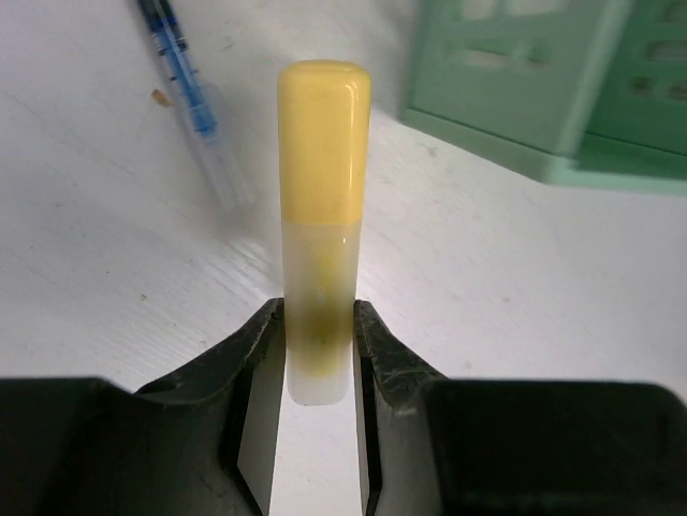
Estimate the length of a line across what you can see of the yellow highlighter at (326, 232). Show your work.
Actual size ≈ 2.2 cm
Edge pixels: (282, 232), (359, 232)
Size in pixels = 359 - 282 = 77 px
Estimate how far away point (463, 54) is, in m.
0.122
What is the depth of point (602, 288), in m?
0.246
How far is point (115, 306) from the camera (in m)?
0.179
